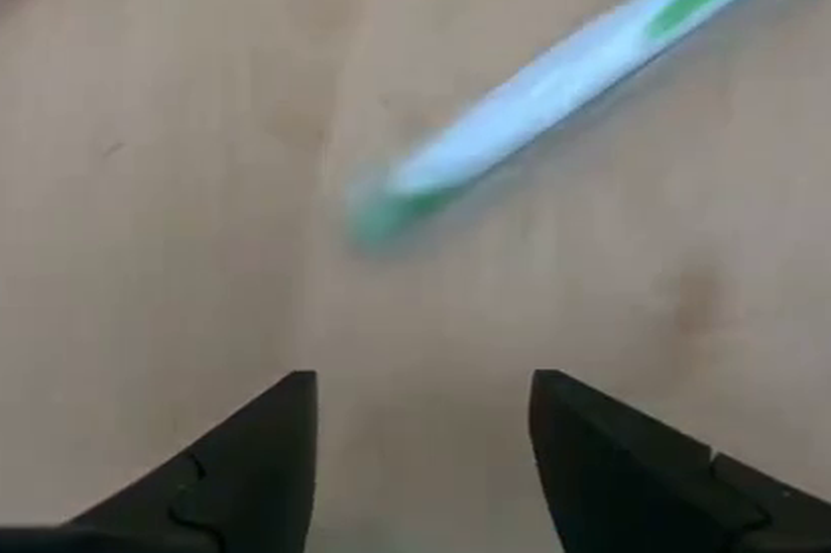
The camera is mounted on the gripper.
[INFO] the toothbrush at pixel 596,57 forward offset from the fingertips along the gripper's pointing direction: 3 cm
[INFO] the toothbrush at pixel 596,57 vertical misalignment, end effector frame: 5 cm up
[INFO] the toothbrush at pixel 596,57 L-R distance from jaws: 3 cm to the right
